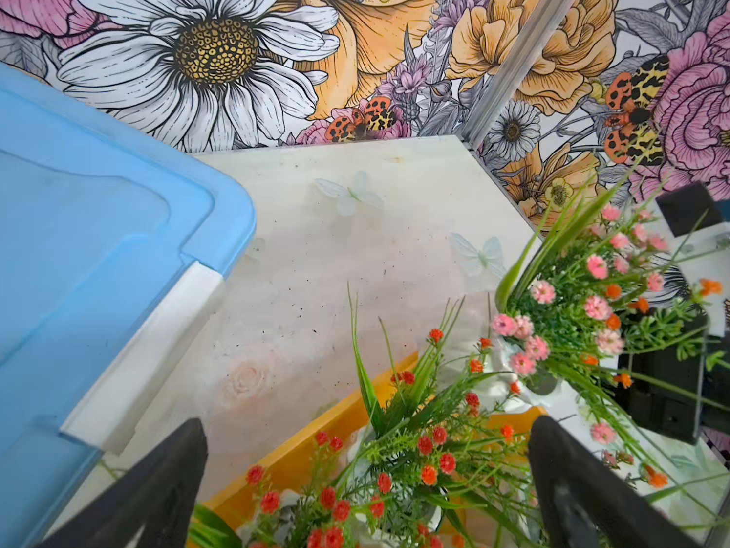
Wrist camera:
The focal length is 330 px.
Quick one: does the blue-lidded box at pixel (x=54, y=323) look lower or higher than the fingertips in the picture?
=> higher
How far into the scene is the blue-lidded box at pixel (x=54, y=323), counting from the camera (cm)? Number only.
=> 16.4
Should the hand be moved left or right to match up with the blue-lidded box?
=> left
